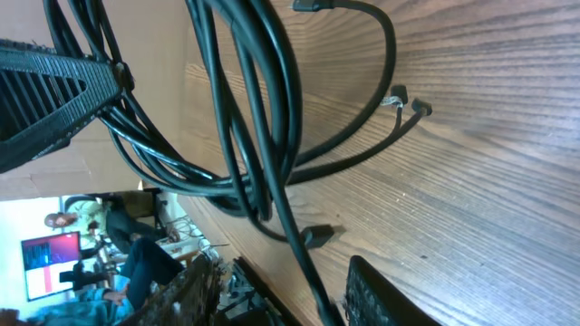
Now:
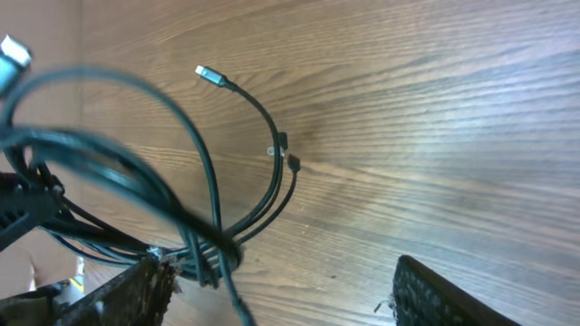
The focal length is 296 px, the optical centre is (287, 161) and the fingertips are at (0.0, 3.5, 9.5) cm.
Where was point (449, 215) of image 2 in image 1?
out of view
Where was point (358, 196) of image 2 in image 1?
[481, 175]
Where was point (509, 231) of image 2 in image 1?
out of view
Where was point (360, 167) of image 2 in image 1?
[495, 140]
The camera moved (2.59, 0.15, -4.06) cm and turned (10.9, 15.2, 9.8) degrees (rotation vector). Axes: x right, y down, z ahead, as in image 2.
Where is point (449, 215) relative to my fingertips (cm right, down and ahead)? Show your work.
Match in image 1: out of view, so can't triangulate
Depth by eye: about 29.0 cm
Right of the camera: about 16.1 cm
Down from the camera: about 5.4 cm
From the fingertips = (right, down, depth) - fingertips = (16.1, 5.4, 29.0) - (0.0, 3.5, 9.5) = (16.1, 1.9, 19.5) cm
Is that point where the fingertips would close? no
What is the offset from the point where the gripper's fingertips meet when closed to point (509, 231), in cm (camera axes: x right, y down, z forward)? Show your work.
Match in image 1: out of view, so can't triangulate
Depth by eye: about 26.2 cm
Right of the camera: about 20.0 cm
Down from the camera: about 6.3 cm
From the fingertips = (right, down, depth) - fingertips = (20.0, 6.3, 26.2) - (0.0, 3.5, 9.5) = (20.0, 2.8, 16.7) cm
Is that point where the fingertips would close? no
